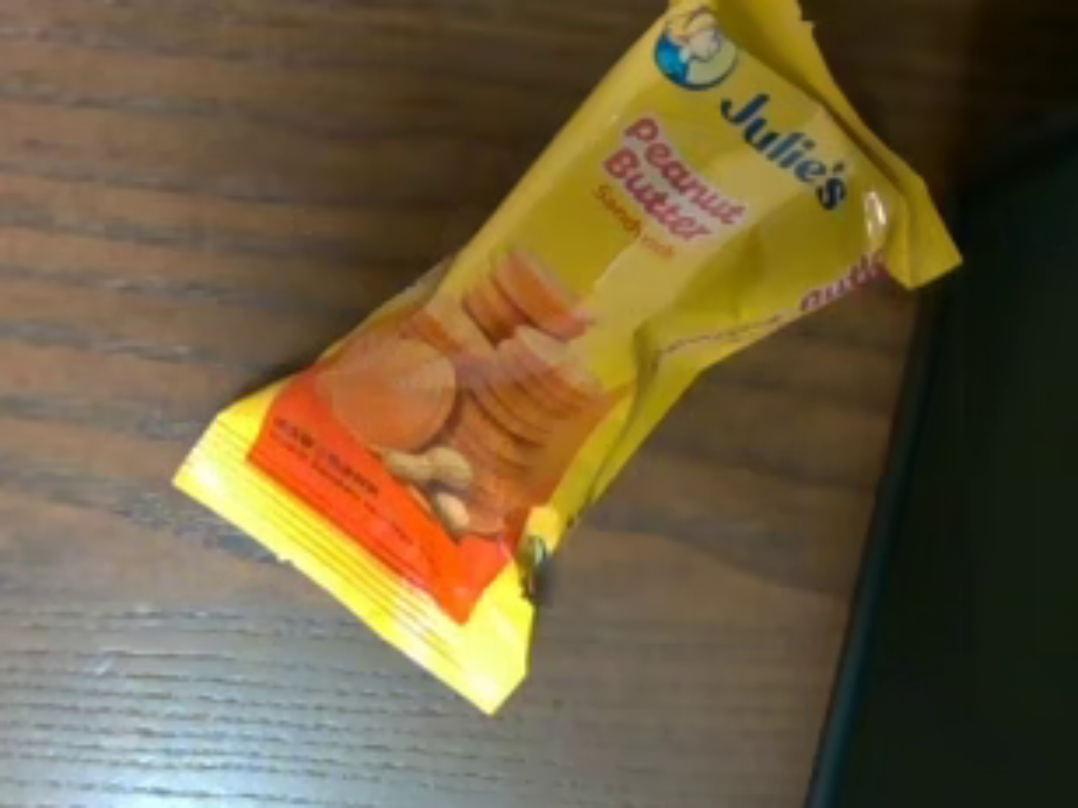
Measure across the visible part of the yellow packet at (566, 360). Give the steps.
Real size: about 10.9 cm
Opposite edges: (337, 596), (835, 85)
Size in pixels = sqrt((835 - 337)^2 + (596 - 85)^2) = 714 px
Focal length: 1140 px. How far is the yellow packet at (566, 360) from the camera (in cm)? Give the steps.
Distance from the camera = focal length * real size / size in pixels = 1140 * 10.9 / 714 = 17.4 cm
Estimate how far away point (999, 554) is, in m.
0.16
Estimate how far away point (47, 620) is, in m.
0.20
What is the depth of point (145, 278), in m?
0.20
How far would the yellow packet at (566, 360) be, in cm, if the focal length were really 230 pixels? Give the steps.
Distance from the camera = focal length * real size / size in pixels = 230 * 10.9 / 714 = 3.5 cm
